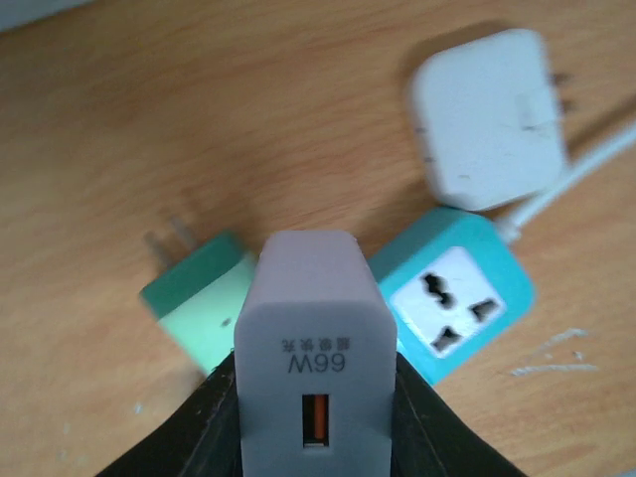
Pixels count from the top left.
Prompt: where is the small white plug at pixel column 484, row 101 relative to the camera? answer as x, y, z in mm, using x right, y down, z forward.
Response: [66, -52, 151]

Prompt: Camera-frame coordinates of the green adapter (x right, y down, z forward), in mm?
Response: [-44, 23, 144]

